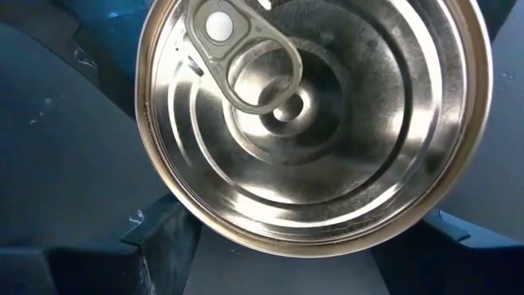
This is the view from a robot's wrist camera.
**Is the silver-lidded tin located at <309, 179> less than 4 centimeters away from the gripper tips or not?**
Yes

